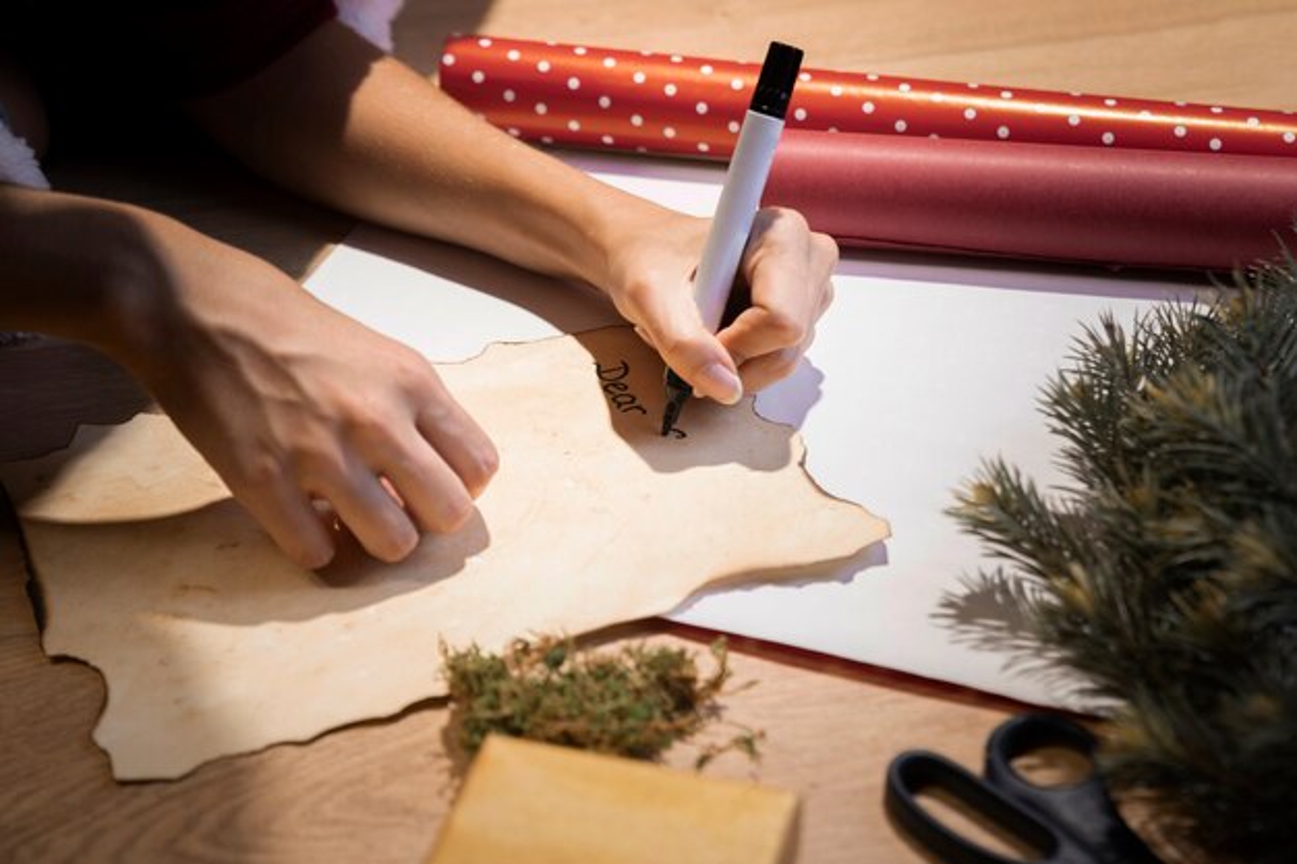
the black marker cap at (777, 79) range from camera - 61.1 cm.
the dried moss clump at (587, 697) distance to camera - 54.6 cm.
farther item, the spot at pixel (715, 297) vs the spot at pixel (338, 121) - The spot at pixel (338, 121).
true distance the dried moss clump at (587, 697) to the black marker cap at (777, 79) - 19.5 cm.
the marker pen at (738, 199) depth value - 63.6 cm.
the spot at pixel (1047, 233) depth (from camera) - 73.0 cm.
